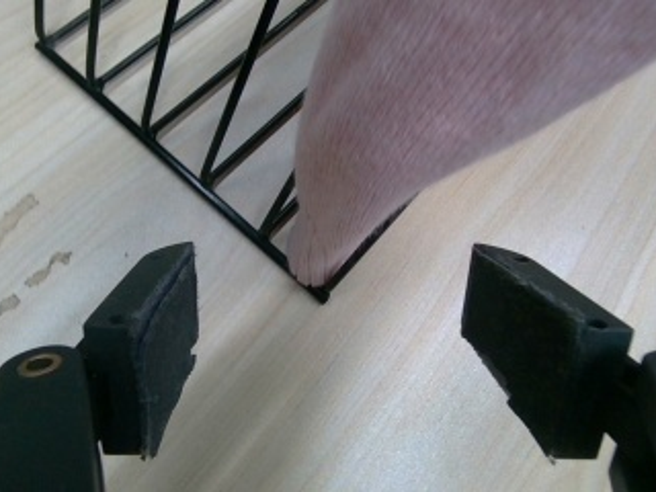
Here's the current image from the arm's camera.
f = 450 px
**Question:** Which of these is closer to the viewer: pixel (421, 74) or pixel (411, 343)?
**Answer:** pixel (421, 74)

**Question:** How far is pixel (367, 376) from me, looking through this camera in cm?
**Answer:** approx. 16.6 cm

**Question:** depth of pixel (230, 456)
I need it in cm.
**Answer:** approx. 14.9 cm

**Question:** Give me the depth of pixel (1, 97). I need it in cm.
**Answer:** approx. 17.1 cm

